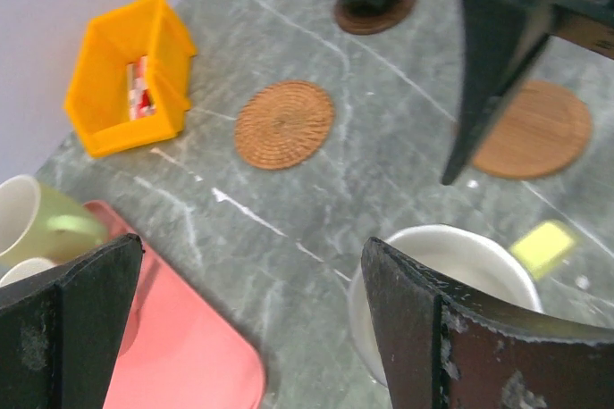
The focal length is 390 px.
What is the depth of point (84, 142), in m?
0.445
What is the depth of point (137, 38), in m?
0.507
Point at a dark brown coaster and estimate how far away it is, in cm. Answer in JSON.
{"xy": [374, 21], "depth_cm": 40.0}
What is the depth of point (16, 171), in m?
0.522
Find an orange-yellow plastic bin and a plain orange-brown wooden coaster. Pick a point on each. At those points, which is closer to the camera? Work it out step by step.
Orange-yellow plastic bin: pixel (102, 87), depth ≈ 48.3 cm
Plain orange-brown wooden coaster: pixel (534, 128), depth ≈ 29.4 cm
Comparison: 29.4 < 48.3
Answer: plain orange-brown wooden coaster
